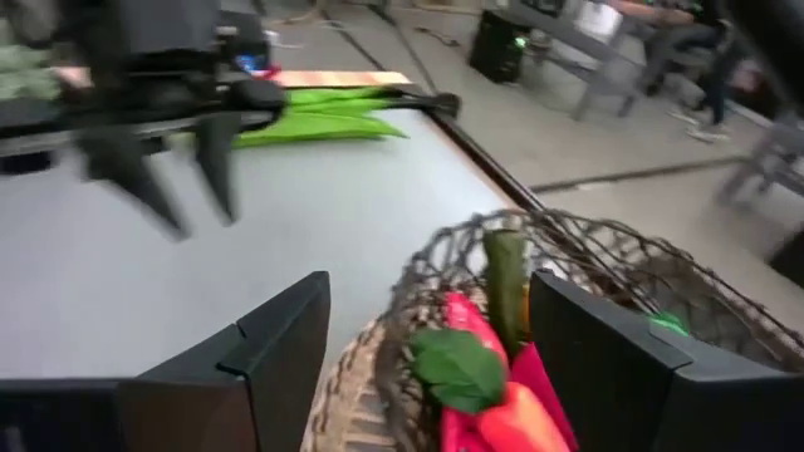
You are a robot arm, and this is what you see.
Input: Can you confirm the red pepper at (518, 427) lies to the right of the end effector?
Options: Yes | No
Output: Yes
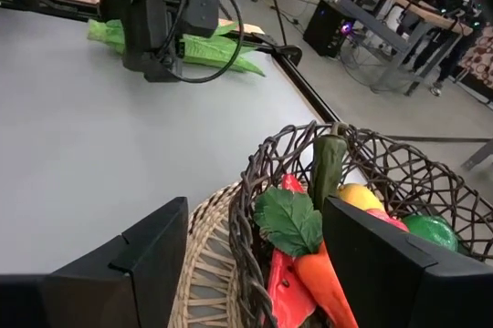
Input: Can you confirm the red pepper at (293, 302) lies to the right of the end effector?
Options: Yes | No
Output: Yes
